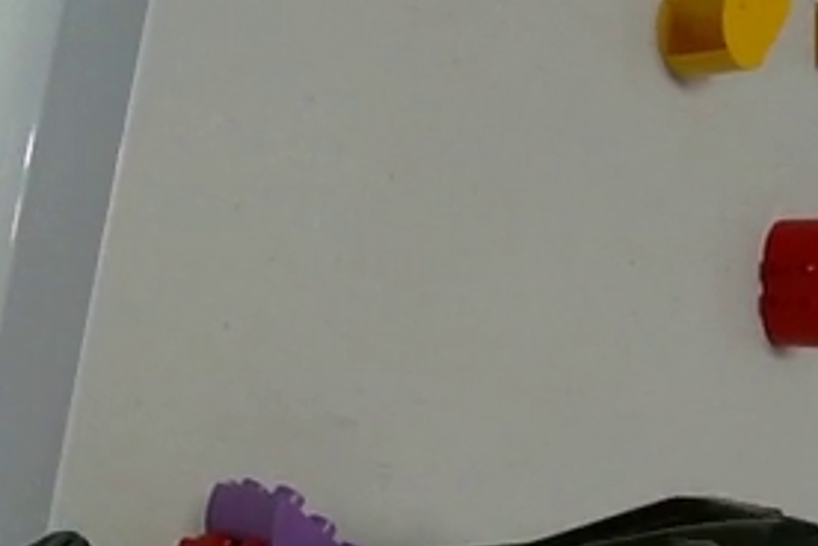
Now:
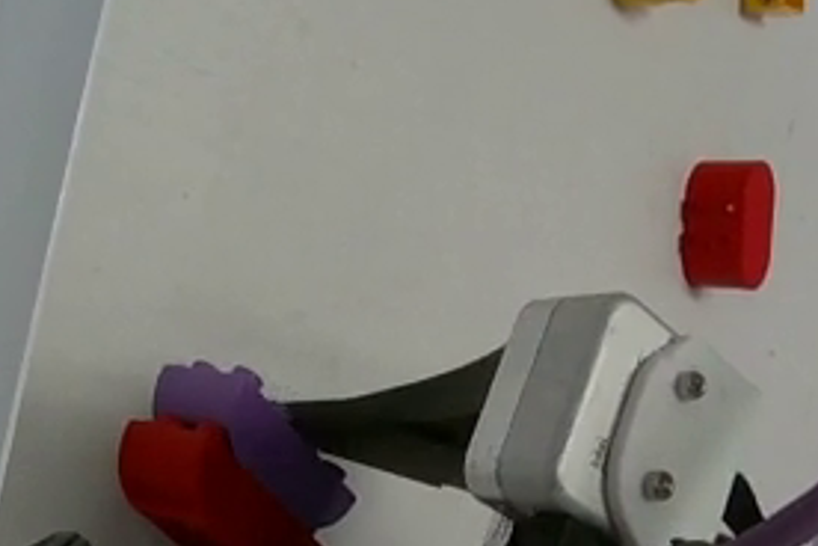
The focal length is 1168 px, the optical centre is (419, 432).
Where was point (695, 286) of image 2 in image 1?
[777, 345]
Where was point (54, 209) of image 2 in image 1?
[79, 370]
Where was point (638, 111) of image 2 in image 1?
[706, 179]
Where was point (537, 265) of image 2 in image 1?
[602, 345]
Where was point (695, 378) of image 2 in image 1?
moved
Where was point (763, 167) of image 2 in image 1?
out of view
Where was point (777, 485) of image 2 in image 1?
out of view
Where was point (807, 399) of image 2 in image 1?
out of view
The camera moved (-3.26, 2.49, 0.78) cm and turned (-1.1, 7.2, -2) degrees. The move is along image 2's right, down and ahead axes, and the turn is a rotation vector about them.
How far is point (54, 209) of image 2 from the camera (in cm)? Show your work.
Same point in image 1: (79, 370)
Lens distortion: small
With the camera's turn undone = (79, 370) rotated by (1.1, -7.2, 2) degrees = (-85, 329)
Parallax in x = -85 - 54 = -139 px
Pixels from centre = -85 - 419 = -504 px
Depth = (focal length * move right - pixels from centre * move ahead) / parallax = (1168 * (-3.26) - (-504) * 0.78) / (-139) = (-3807.68 - (-393.12)) / (-139) = -3414.56 / (-139) = 24.6 cm
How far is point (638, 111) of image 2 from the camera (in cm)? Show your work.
Same point in image 1: (706, 179)
Lens distortion: small
With the camera's turn undone = (706, 179) rotated by (1.1, -7.2, 2) degrees = (564, 169)
Parallax in x = 564 - 638 = -74 px
Pixels from centre = 564 - 419 = 145 px
Depth = (focal length * move right - pixels from centre * move ahead) / parallax = (1168 * (-3.26) - 145 * 0.78) / (-74) = (-3807.68 - 113.1) / (-74) = -3920.78 / (-74) = 53.0 cm
